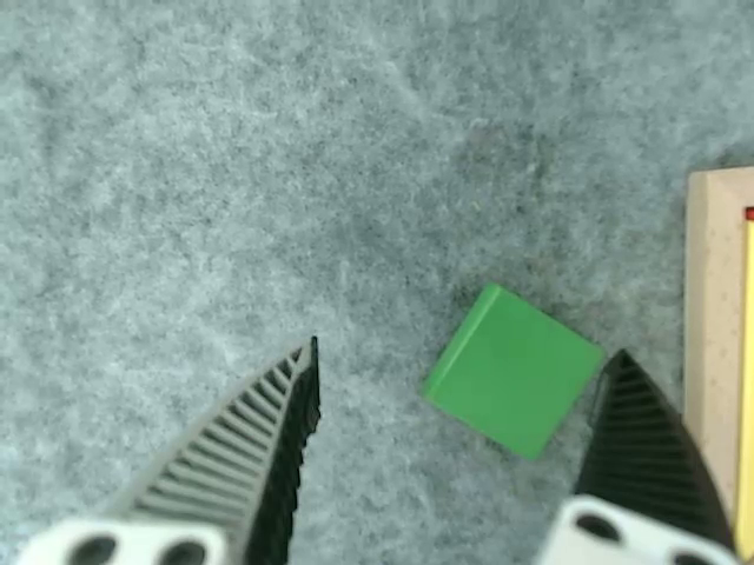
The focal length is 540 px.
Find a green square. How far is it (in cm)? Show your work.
Position in the image: (513, 372)
Edge pixels: (453, 337), (570, 409)
Size in the image = √((570 − 453)² + (409 − 337)²) = 137 px
Real size ≈ 3.4 cm
Distance from the camera = focal length × real size ÷ size in the image = 540 × 3.4 ÷ 137 = 13.4 cm
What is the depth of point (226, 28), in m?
0.123
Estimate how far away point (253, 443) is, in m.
0.093
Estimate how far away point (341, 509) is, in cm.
14.4
